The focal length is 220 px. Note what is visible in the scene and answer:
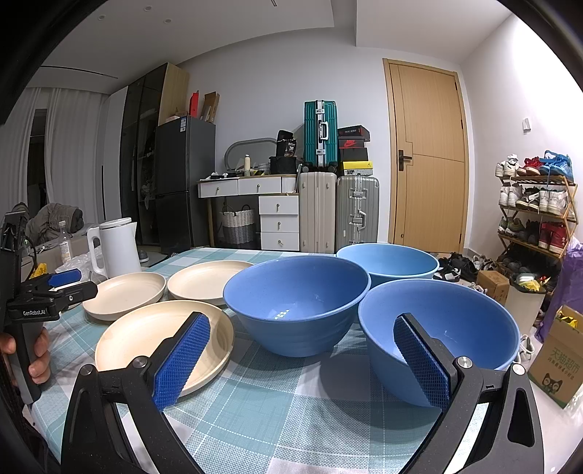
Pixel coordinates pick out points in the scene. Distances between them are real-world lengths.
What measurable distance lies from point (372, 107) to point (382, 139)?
40.2 cm

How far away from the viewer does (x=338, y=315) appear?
0.206m

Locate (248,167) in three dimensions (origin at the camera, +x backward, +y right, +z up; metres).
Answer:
(-2.011, -0.521, 0.806)

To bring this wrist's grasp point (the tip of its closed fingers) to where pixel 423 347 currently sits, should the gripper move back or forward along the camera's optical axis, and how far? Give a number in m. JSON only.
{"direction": "back", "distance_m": 0.053}

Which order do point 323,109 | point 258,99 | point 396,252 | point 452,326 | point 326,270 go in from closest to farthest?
point 452,326
point 326,270
point 396,252
point 323,109
point 258,99

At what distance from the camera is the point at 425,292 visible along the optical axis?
26.5 cm

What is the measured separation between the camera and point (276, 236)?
2.118 meters

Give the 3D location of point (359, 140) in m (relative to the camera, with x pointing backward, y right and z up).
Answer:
(-1.904, 0.551, 1.058)

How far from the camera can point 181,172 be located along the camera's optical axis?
2.036 m

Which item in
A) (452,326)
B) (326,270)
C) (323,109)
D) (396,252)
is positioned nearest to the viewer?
(452,326)

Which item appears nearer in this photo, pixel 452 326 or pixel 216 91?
pixel 452 326

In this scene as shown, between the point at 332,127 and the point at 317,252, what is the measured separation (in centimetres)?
118.8

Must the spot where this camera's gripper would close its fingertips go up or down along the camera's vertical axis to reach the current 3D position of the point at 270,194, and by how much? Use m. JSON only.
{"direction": "up", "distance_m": 0.559}

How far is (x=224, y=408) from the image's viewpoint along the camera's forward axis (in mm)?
180

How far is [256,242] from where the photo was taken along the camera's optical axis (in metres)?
2.319

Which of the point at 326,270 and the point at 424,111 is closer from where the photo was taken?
the point at 326,270

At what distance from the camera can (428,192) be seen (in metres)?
2.212

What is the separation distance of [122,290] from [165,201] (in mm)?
2219

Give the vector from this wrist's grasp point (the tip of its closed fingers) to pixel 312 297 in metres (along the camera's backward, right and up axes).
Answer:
(-0.220, 0.014, -0.038)

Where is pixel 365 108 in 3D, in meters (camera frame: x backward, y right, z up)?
(-2.071, 0.709, 1.606)

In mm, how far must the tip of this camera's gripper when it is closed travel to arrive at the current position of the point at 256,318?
87

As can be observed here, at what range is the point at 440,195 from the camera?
218.9 cm

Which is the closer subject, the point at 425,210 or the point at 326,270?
the point at 326,270

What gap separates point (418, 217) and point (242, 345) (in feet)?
8.320

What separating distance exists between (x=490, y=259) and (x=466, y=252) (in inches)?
29.17

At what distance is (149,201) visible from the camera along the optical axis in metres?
2.335

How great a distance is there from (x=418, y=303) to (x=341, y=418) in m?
0.176
